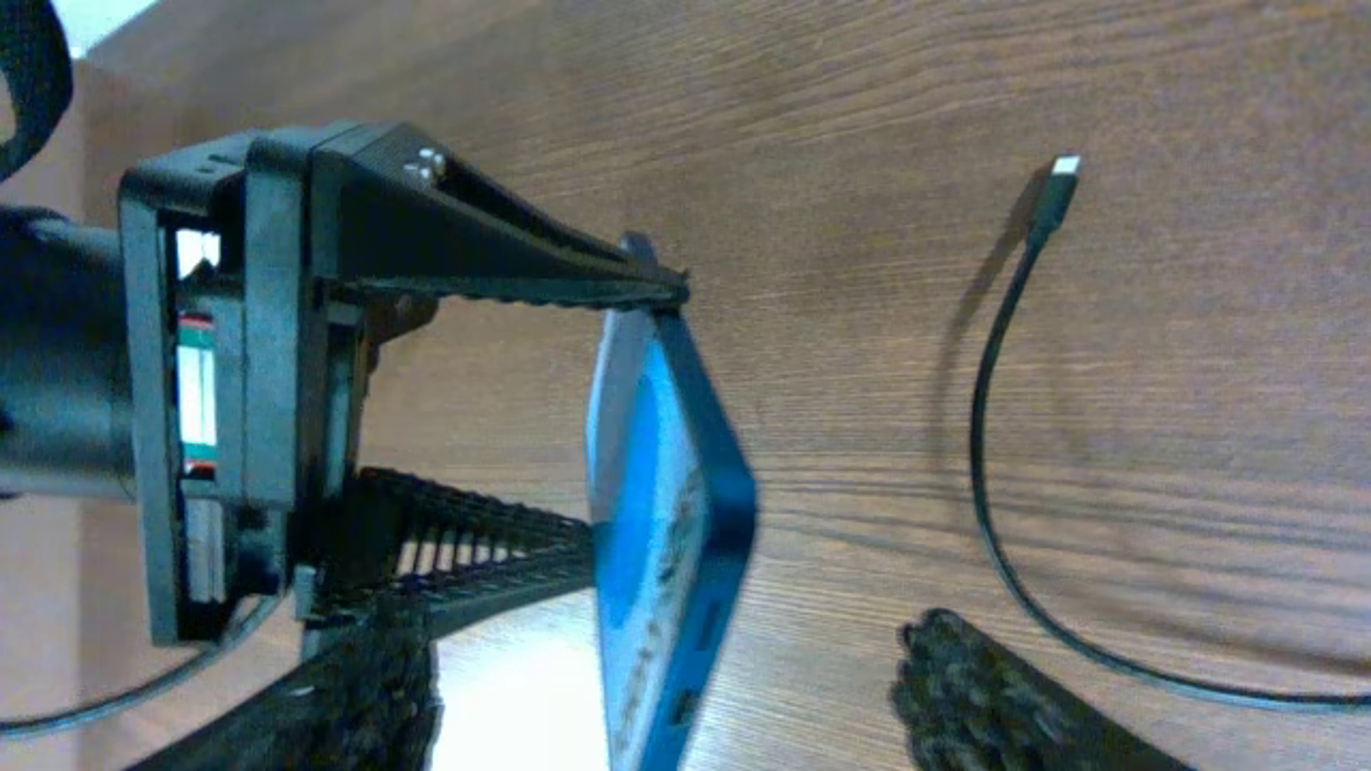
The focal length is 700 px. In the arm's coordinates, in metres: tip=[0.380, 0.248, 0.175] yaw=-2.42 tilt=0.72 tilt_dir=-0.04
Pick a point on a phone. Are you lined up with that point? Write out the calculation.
Phone: pixel (669, 474)
Where the gripper would land if it went straight down: (705, 623)
Gap right in the picture ~ -0.016 m
Gap up in the picture ~ 0.020 m
Picture right, in the arm's axes = (cos(yaw), sin(yaw)) = (cos(-2.42), sin(-2.42)) = (-0.751, -0.661)
Picture up, in the arm's axes = (-sin(yaw), cos(yaw)) = (0.661, -0.751)
Move = gap right * picture right + gap up * picture up = -0.016 * (-0.751, -0.661) + 0.020 * (0.661, -0.751) = (0.025, -0.004) m
New position = tip + move = (0.380, 0.248) + (0.025, -0.004) = (0.405, 0.244) m
Distance to move = sqrt(0.025**2 + (-0.004)**2) = 0.025 m
Lined up (within 0.02 m)? 0.025 >= 0.02, so no
